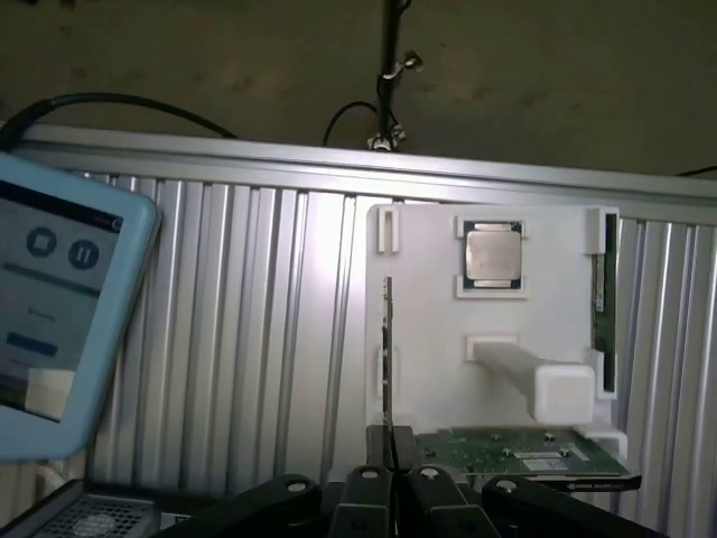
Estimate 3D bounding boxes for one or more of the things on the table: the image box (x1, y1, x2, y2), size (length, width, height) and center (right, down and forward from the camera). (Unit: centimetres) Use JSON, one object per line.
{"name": "white plastic fixture", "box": [365, 204, 626, 452], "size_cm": [19.0, 17.9, 15.1], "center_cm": [10.2, 3.8, 28.7]}

